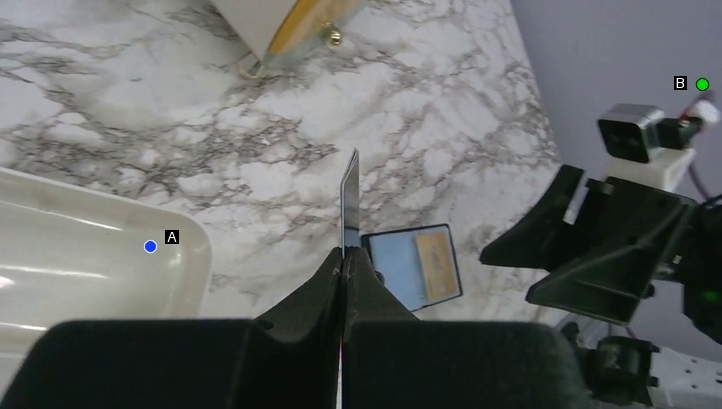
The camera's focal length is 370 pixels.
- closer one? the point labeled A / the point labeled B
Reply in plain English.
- Pretty sure it's the point labeled A.
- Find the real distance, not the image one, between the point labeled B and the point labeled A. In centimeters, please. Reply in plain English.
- Estimated: 84.3 cm.
